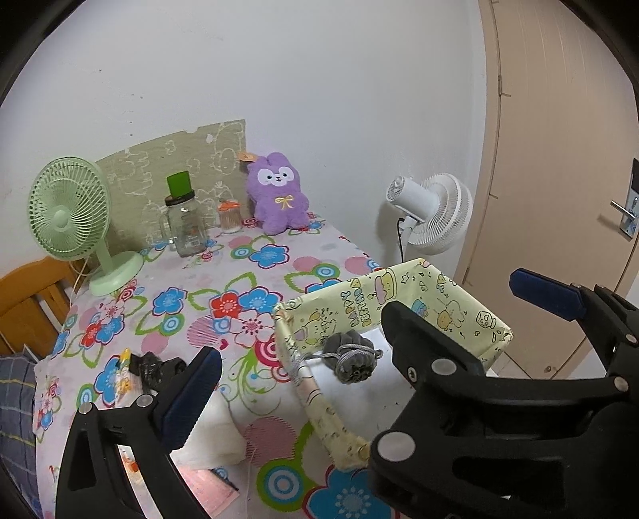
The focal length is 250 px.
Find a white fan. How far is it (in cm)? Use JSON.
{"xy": [433, 214], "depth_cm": 69.7}
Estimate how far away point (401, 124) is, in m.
0.699
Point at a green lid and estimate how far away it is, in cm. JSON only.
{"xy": [179, 184], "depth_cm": 42.2}
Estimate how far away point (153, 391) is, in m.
0.231
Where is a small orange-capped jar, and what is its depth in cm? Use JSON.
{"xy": [230, 218], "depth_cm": 56.2}
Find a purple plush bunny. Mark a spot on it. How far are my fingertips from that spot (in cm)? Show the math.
Where the fingertips would meet: at (321, 342), depth ≈ 13.1 cm
Purple plush bunny: at (278, 194), depth ≈ 54.4 cm
Forward = object depth - fingertip depth = 54.4 - 13.1 = 41.3 cm
Right of the fingertips ≈ -10.2 cm
Down from the fingertips ≈ -23.2 cm
Straight-line distance = sqrt(forward^2 + right^2 + down^2) = sqrt(41.3^2 + (-10.2)^2 + (-23.2)^2) = 48.5 cm
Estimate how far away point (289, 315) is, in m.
0.230
